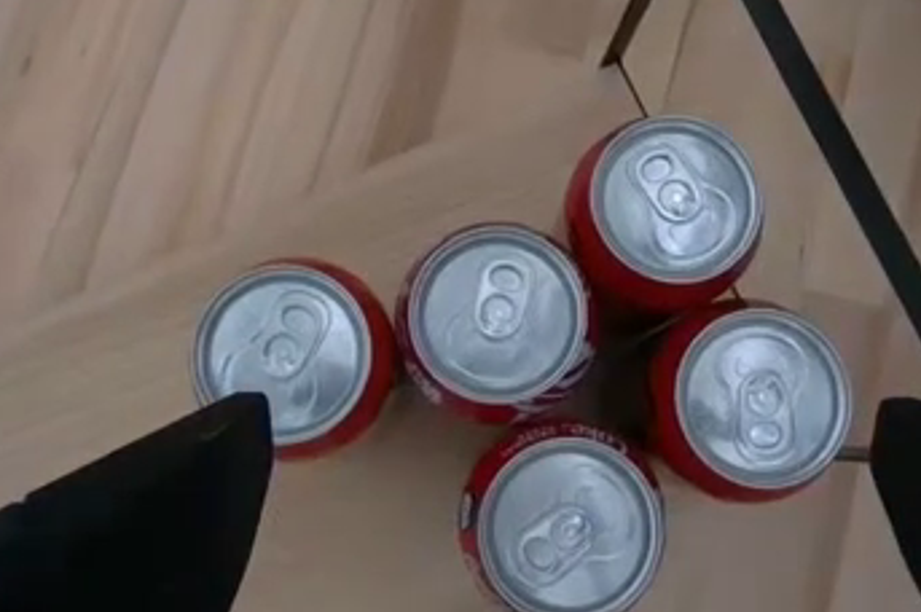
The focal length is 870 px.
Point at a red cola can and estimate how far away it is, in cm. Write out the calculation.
Position in the image: (745, 374)
Edge pixels: (749, 301), (749, 500)
Size in the image = 500 - 301 = 199 px
Physical size ≈ 6.0 cm
Depth = focal length × physical size / size in the image = 870 × 6.0 / 199 = 26.2 cm
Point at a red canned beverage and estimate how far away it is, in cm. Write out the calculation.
Position in the image: (492, 307)
Edge pixels: (406, 368), (581, 280)
Size in the image = √((581 - 406)² + (368 - 280)²) = 196 px
Physical size ≈ 6.0 cm
Depth = focal length × physical size / size in the image = 870 × 6.0 / 196 = 26.6 cm
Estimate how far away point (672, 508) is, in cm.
42.1
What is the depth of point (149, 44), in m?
0.45
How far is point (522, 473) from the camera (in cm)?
25.8
